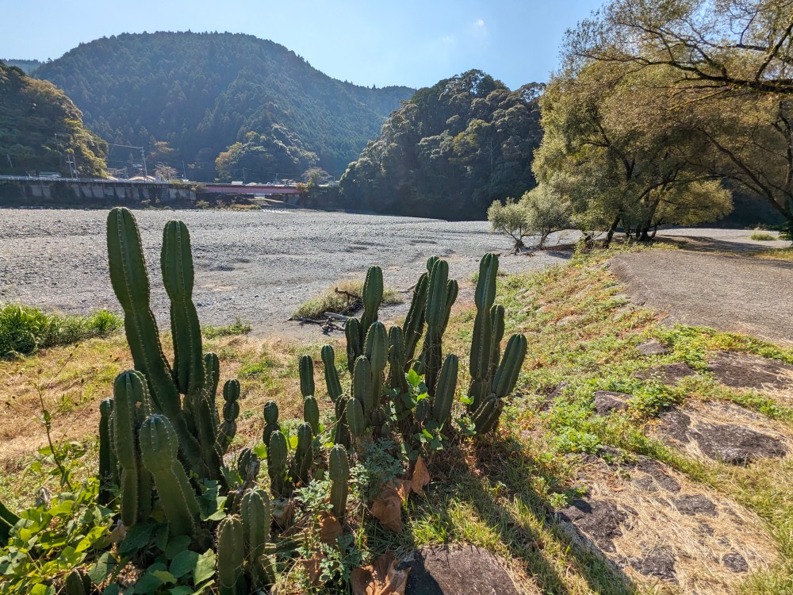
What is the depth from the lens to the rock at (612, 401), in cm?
333.0
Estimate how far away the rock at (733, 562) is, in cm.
179.2
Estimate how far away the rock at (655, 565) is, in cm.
182.3
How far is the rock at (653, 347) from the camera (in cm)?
429.9
